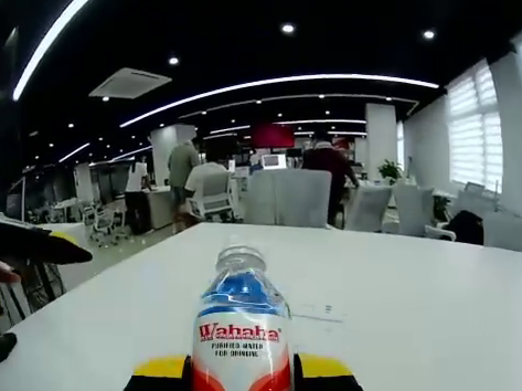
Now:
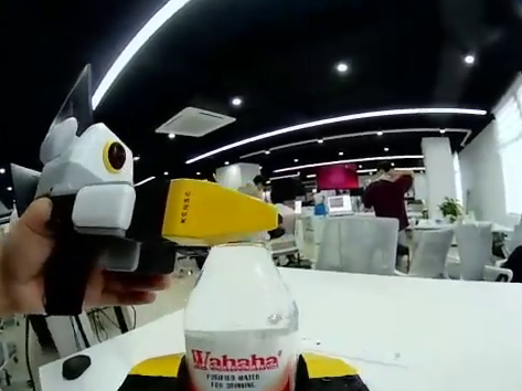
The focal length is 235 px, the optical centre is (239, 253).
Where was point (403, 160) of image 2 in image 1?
[344, 124]
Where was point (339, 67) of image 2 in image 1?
[284, 30]
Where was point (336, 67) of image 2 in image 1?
[280, 30]
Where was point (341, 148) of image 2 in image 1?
[280, 110]
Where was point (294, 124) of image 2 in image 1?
[232, 84]
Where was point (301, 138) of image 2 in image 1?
[239, 99]
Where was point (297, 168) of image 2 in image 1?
[234, 129]
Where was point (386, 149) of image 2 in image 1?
[327, 112]
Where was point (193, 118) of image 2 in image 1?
[128, 79]
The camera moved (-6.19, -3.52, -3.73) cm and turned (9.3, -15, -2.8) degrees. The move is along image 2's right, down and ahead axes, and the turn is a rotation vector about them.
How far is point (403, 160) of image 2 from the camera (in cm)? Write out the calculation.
Same point in image 1: (344, 124)
Lens distortion: too large to triangulate
Depth by eye ≈ 462.2 cm
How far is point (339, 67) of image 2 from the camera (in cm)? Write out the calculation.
Same point in image 1: (284, 30)
Lens distortion: too large to triangulate
Depth by eye ≈ 228.9 cm
